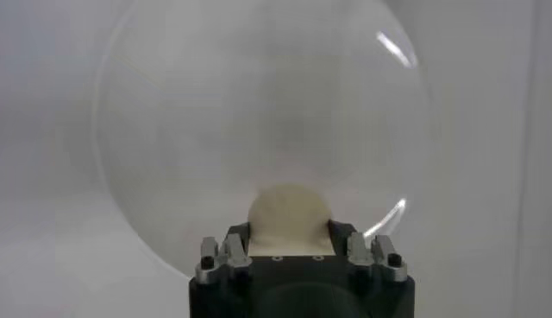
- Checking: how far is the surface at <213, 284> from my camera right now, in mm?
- The surface at <213, 284> is at a depth of 138 millimetres.
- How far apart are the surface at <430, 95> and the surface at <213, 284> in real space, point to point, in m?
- The 3D distance between the surface at <430, 95> and the surface at <213, 284> comes to 0.317 metres.
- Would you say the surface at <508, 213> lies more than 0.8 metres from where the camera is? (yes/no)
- no
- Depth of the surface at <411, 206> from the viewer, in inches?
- The surface at <411, 206> lies at roughly 13.1 inches from the camera.
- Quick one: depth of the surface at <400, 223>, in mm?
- The estimated depth of the surface at <400, 223> from the camera is 332 millimetres.
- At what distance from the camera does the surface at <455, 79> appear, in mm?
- The camera sees the surface at <455, 79> at a depth of 340 millimetres.
